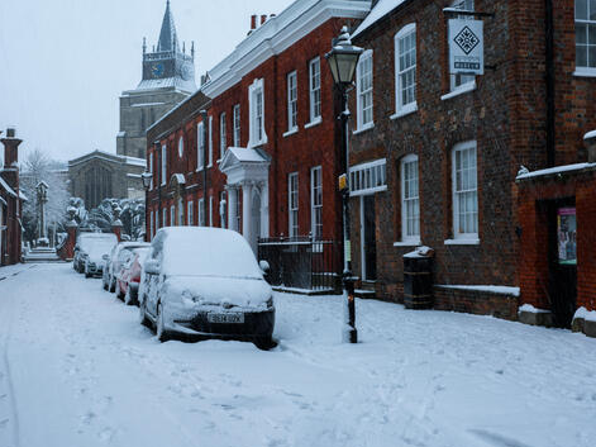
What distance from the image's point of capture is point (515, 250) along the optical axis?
13251 mm

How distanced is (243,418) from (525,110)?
30.0 feet

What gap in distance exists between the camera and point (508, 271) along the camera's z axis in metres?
13.4

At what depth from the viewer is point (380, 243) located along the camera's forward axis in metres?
18.7

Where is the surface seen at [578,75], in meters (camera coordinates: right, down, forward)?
(5.11, -2.69, 13.77)

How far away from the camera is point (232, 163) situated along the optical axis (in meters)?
27.2

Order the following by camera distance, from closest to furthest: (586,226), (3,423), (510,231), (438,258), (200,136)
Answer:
(3,423), (586,226), (510,231), (438,258), (200,136)

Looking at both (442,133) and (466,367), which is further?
(442,133)

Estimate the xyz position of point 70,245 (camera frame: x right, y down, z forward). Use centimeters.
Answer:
(-1930, 183, 6291)

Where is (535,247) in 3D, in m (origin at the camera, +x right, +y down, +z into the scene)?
(3.85, 0.39, 12.27)

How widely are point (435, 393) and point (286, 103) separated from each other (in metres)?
18.9

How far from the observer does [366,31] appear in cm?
1941

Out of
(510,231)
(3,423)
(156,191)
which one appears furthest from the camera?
(156,191)

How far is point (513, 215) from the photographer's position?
527 inches

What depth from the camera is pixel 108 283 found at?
23280 millimetres

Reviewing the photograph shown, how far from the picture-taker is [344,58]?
35.1ft

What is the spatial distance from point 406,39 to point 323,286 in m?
6.91

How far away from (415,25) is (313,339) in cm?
886

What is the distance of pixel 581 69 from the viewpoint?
13.8 meters

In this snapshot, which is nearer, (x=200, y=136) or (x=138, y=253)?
(x=138, y=253)

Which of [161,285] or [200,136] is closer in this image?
[161,285]

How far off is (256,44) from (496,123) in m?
15.4

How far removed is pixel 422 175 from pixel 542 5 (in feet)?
14.8
